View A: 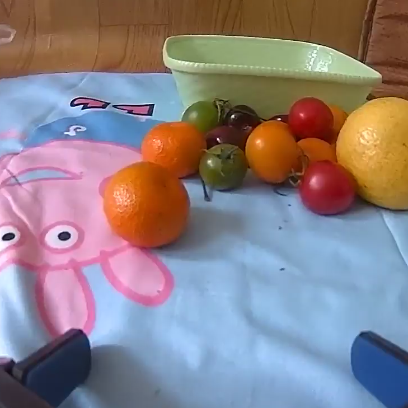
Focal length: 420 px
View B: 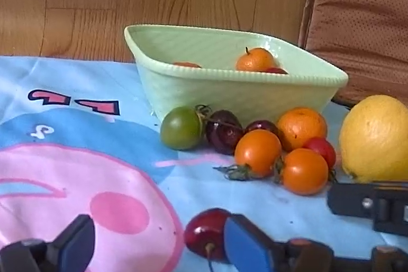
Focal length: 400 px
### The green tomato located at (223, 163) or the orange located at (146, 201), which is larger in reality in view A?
orange

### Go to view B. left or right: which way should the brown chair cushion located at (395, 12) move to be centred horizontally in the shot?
left

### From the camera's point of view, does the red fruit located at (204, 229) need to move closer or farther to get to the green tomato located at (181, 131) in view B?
farther

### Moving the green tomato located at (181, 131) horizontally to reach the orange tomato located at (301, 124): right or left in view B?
right

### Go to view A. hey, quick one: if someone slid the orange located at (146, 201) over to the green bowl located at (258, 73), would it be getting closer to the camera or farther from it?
farther

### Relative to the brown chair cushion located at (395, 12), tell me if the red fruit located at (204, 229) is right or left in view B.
left

